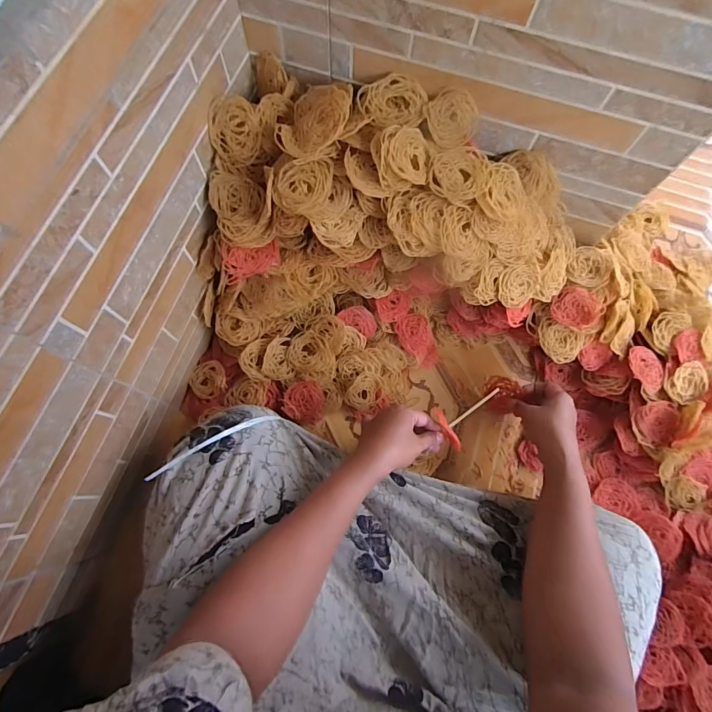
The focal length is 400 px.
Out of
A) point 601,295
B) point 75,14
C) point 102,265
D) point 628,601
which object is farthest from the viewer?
point 601,295

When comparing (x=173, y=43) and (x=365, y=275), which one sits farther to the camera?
(x=365, y=275)

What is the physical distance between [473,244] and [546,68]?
17.4 centimetres

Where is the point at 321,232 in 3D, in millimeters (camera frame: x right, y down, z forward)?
(-38, -135, 441)

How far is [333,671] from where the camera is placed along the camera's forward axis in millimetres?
389

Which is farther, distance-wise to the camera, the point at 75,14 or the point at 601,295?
the point at 601,295

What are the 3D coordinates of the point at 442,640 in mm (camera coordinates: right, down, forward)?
(90, 296, 414)

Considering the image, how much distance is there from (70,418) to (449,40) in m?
0.514

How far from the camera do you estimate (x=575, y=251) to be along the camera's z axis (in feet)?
1.824

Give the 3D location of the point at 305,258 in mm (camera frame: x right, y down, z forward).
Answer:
(-62, -120, 496)

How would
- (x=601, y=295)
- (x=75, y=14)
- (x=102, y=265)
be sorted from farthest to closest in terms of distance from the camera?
(x=601, y=295), (x=102, y=265), (x=75, y=14)

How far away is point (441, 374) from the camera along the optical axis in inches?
24.63

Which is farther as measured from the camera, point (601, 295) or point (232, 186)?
point (601, 295)

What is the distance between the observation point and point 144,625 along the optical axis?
36.8 cm

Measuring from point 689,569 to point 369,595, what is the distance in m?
0.435

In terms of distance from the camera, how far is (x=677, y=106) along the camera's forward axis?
0.388m

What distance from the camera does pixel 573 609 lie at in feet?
1.246

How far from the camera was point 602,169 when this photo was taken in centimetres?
47.3

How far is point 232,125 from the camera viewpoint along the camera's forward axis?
44.1cm

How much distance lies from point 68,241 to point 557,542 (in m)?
0.530

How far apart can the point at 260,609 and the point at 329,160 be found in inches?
16.96

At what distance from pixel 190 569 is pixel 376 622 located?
0.685 feet

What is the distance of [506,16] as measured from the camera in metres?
0.367
